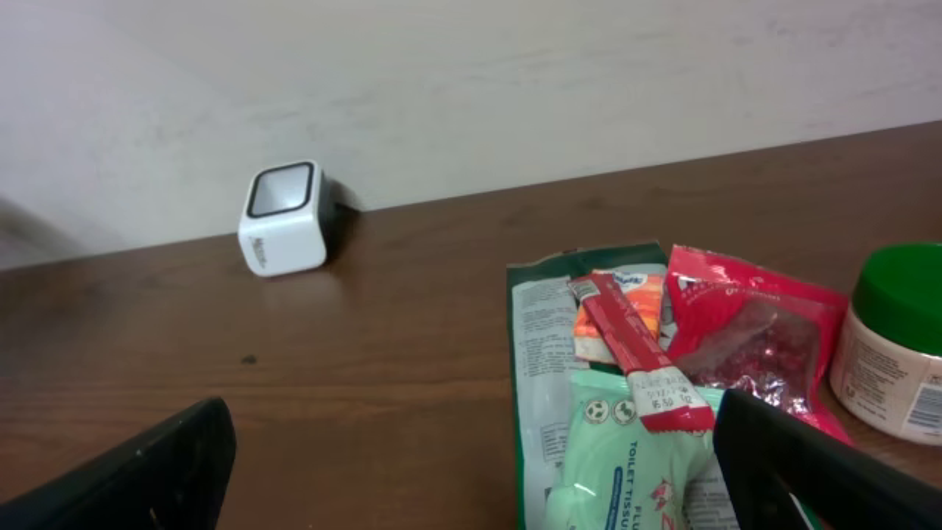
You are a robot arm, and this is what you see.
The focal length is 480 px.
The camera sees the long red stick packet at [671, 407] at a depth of 21.4 centimeters.
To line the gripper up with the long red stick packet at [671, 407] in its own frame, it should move 9.2 centimeters right and 7.7 centimeters down.
